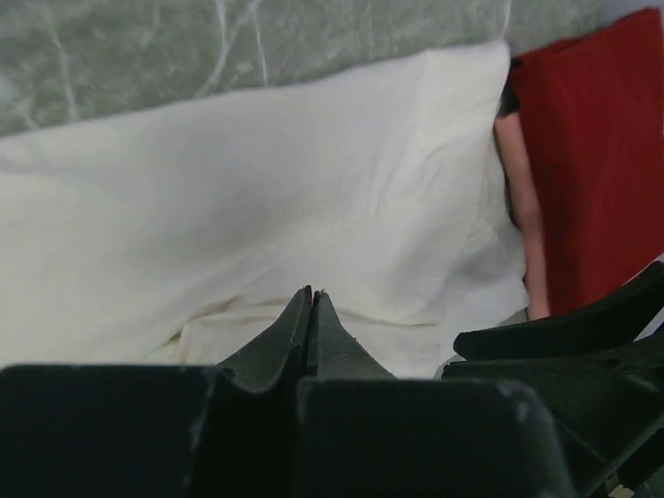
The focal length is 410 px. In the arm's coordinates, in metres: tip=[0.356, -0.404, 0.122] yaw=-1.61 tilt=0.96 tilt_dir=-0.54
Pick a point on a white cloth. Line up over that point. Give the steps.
White cloth: pixel (150, 223)
Where the gripper would land: (224, 270)
Offset right in the image ≈ -0.038 m
Offset up in the image ≈ 0.027 m
Image right, in the arm's axes = (cos(yaw), sin(yaw)) = (cos(-1.61), sin(-1.61)) = (-0.039, -0.999)
Image up, in the arm's axes = (-sin(yaw), cos(yaw)) = (0.999, -0.039)
Move = offset right × image right + offset up × image up = -0.038 × (-0.039, -0.999) + 0.027 × (0.999, -0.039) = (0.028, 0.037) m
New position = tip + move = (0.356, -0.404) + (0.028, 0.037) = (0.384, -0.367) m
Length of the move = √(0.028² + 0.037²) = 0.046 m
Lined up before moving (within 0.02 m)? 0.046 ≥ 0.02, so no
